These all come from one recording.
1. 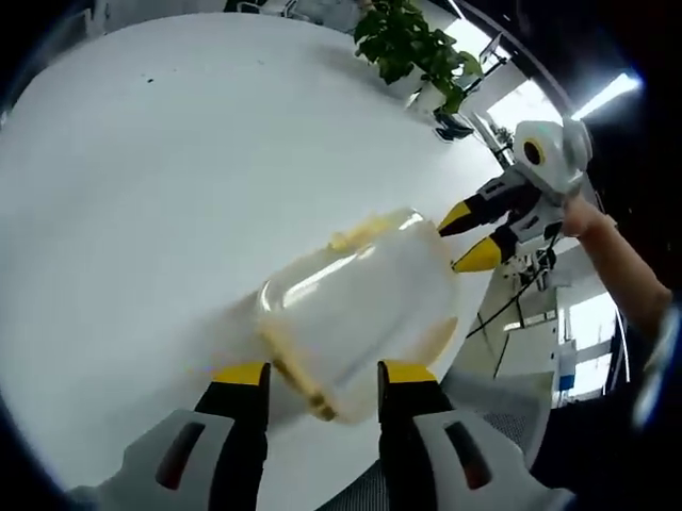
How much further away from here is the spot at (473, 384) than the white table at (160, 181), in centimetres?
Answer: 7.6
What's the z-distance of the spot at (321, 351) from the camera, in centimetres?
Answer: 17.6
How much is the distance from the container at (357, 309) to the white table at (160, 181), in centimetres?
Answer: 22.5
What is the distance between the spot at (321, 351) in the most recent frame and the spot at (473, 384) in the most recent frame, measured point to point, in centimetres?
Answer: 23.5
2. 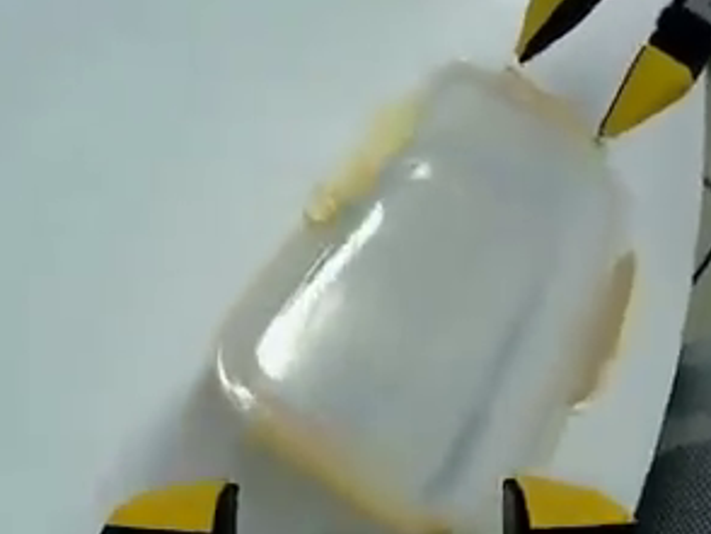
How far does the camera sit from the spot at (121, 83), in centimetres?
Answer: 23.3
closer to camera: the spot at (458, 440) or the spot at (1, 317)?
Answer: spot at (1, 317)
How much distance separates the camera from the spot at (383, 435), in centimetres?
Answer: 20.9
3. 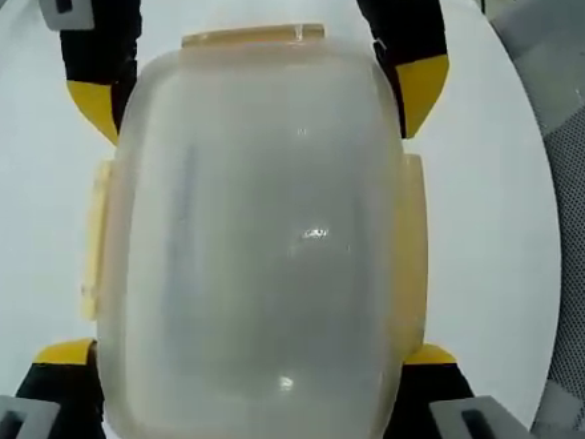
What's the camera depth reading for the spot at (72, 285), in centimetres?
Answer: 15.1
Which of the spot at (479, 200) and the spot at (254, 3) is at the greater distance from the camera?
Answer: spot at (254, 3)
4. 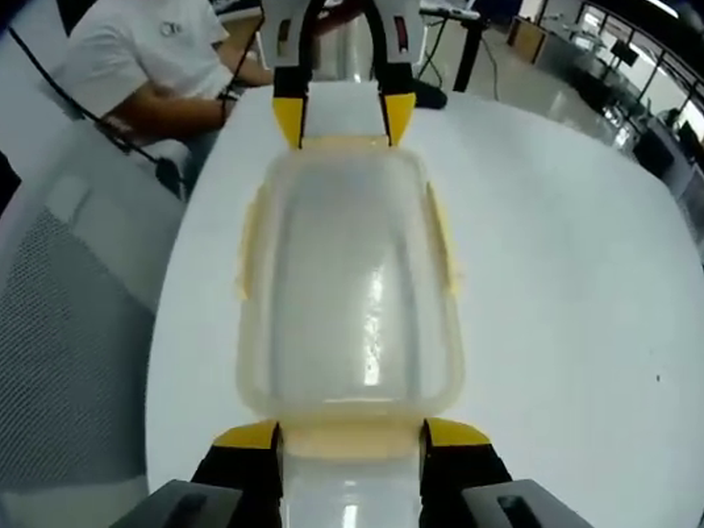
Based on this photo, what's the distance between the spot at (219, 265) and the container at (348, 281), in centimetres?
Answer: 12.3
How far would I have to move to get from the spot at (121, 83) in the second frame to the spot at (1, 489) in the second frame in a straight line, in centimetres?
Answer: 19.9
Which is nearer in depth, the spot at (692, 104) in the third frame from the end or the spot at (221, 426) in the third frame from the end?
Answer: spot at (221, 426) in the third frame from the end
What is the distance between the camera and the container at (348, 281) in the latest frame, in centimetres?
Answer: 19.1
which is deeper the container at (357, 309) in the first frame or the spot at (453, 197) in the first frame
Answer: spot at (453, 197) in the first frame
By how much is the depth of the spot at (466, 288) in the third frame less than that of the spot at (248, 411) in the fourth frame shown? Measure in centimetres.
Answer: 3.2
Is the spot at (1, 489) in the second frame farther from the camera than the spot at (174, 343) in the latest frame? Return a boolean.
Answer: false
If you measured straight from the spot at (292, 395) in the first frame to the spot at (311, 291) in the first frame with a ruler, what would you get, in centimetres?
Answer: 9.2
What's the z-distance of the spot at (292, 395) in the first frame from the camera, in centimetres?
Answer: 16.2
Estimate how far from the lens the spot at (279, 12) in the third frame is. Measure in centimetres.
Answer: 18.5
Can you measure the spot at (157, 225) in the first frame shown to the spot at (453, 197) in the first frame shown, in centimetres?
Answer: 51.9
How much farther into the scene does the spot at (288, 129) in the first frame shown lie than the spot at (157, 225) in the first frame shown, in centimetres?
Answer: 11.0
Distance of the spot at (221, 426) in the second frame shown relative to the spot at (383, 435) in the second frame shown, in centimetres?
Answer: 6.7
